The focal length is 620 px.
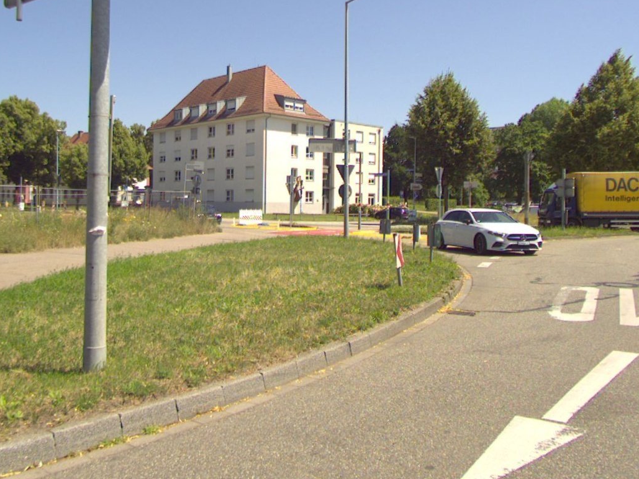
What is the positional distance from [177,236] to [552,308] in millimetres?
18090

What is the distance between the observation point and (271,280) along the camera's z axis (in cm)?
1112

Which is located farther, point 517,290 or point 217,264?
point 217,264

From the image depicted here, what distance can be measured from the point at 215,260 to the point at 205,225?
1368 cm

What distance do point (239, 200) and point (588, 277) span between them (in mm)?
64464

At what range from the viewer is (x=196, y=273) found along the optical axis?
12.6 meters

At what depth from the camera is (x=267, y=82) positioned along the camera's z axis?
7580 cm

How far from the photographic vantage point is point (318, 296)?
29.5 ft

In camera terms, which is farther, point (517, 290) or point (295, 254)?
point (295, 254)

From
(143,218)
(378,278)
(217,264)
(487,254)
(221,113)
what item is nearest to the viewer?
(378,278)

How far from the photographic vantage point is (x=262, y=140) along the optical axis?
72898 millimetres

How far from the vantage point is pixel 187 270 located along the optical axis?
13.1 m

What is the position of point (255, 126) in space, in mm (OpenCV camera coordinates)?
(-7736, -13029, 73533)

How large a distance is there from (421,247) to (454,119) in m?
33.1

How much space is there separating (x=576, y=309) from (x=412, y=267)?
3752 mm

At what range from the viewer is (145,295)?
990cm

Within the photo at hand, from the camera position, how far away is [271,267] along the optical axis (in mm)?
13380

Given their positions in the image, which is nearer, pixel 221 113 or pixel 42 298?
pixel 42 298

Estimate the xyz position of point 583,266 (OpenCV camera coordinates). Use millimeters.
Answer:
(6068, 566, 15943)

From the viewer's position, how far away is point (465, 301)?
33.1ft

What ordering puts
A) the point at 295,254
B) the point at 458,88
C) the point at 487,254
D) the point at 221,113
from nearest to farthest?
the point at 295,254 → the point at 487,254 → the point at 458,88 → the point at 221,113

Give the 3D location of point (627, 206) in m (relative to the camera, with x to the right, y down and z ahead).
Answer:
(17.98, -1.98, 40.63)

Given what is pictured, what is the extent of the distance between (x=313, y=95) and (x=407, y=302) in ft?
228
